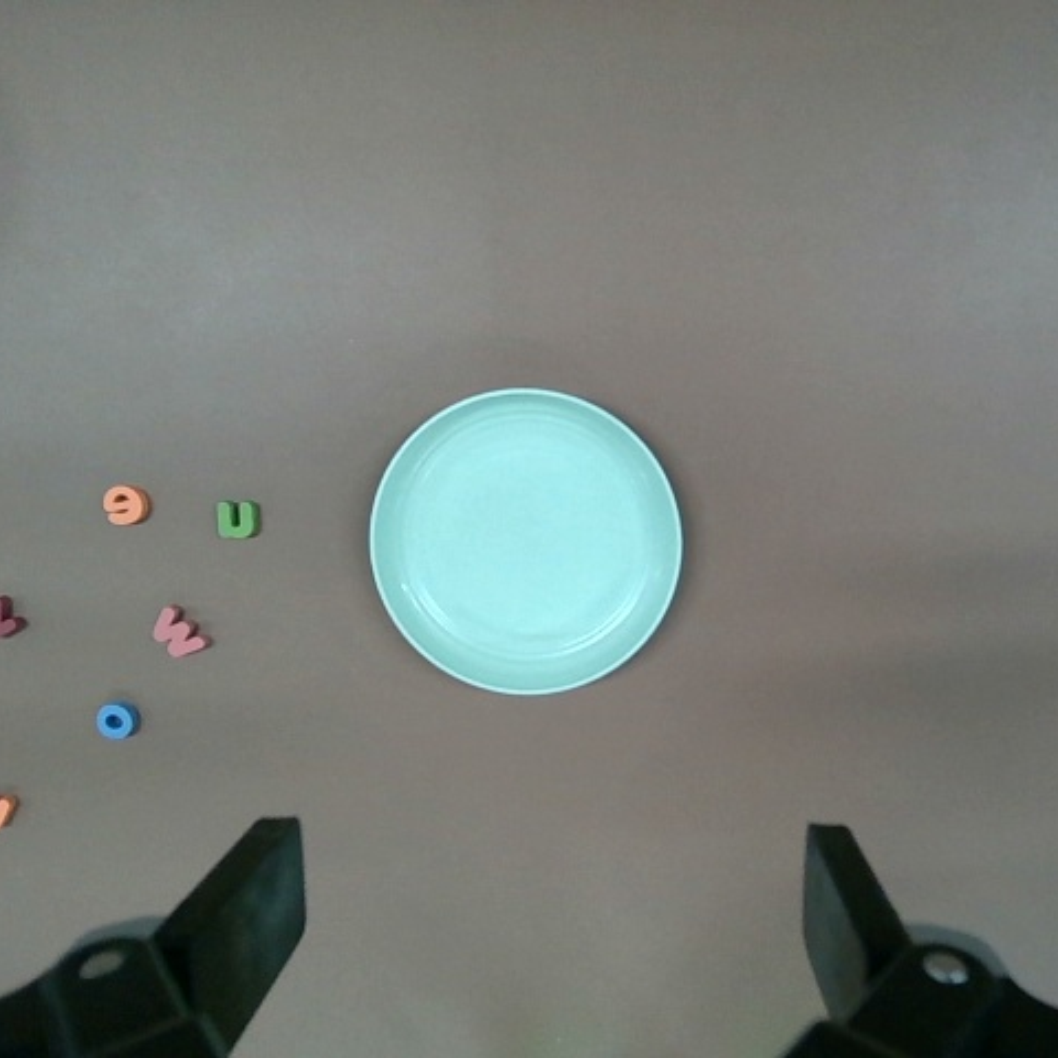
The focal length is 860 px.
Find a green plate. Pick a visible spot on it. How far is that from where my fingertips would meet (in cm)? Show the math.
Where the fingertips would meet: pixel (562, 843), depth ≈ 16.4 cm
Green plate: pixel (527, 543), depth ≈ 56.6 cm
Forward = object depth - fingertip depth = 56.6 - 16.4 = 40.2 cm
Right of the fingertips ≈ -4.9 cm
Down from the fingertips ≈ -5.3 cm
Total distance = √(forward² + right² + down²) = √(40.2² + (-4.9)² + (-5.3)²) = 40.8 cm
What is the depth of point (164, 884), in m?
0.615
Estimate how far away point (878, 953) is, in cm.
11.3
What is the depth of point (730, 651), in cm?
58.3
